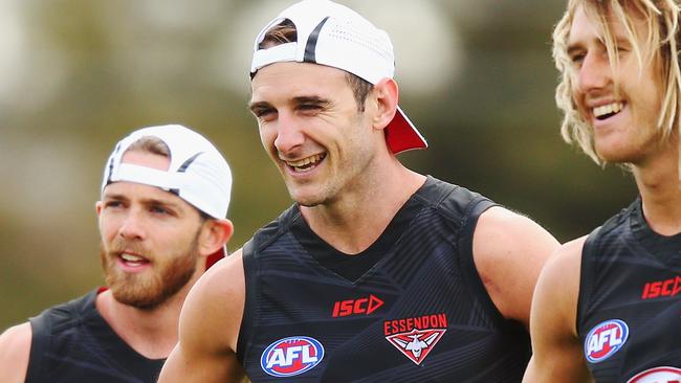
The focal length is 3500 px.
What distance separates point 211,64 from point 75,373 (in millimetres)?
41920

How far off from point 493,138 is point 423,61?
174 cm

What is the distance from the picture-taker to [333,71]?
15000 mm

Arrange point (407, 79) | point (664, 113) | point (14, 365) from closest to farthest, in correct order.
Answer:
point (664, 113), point (14, 365), point (407, 79)

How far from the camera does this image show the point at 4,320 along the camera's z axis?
1984 inches

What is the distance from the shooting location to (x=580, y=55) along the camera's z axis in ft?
42.4

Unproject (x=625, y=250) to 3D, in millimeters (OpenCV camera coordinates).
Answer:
(1051, 218, 12891)

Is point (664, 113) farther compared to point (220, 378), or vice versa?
point (220, 378)

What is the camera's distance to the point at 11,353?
17719mm

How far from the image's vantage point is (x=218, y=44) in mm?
59969

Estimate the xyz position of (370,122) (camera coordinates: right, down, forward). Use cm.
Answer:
(13, -29, 1503)

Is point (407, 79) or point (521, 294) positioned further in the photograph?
point (407, 79)

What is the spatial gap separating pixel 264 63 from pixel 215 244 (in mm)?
3812

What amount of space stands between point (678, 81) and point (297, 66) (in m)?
2.94

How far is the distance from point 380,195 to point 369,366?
0.91 meters

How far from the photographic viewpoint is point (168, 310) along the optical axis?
60.2 ft

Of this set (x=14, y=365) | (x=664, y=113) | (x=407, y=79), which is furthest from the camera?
(x=407, y=79)

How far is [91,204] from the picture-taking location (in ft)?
173

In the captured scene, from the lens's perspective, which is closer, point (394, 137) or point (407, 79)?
point (394, 137)

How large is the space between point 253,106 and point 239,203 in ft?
128

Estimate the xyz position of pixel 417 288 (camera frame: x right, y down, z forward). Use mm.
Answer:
(320, 403, 14547)

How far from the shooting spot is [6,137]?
57406 mm

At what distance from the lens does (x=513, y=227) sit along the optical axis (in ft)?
47.6
